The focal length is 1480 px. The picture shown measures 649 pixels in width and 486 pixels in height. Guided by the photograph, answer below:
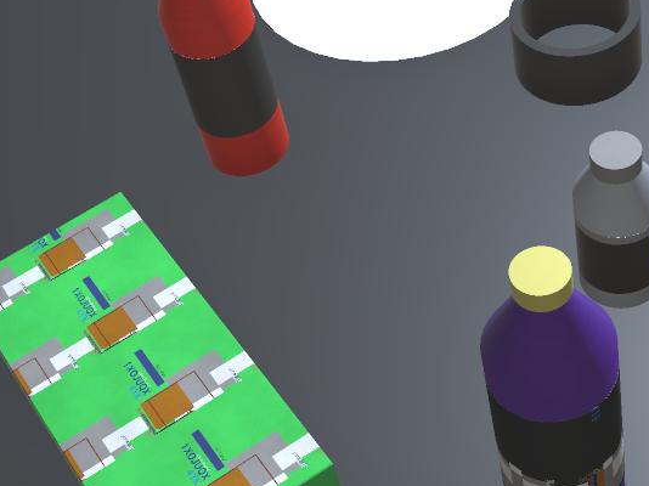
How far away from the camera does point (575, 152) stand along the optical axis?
101.0 cm

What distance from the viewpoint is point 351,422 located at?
904mm

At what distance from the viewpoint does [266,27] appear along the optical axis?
3.769ft

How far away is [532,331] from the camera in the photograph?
716 millimetres

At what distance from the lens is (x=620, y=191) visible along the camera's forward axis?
0.852 m

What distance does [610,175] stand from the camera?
84.5 cm

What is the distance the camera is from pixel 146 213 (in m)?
1.046

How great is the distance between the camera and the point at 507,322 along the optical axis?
2.388ft

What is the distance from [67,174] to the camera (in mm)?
1085
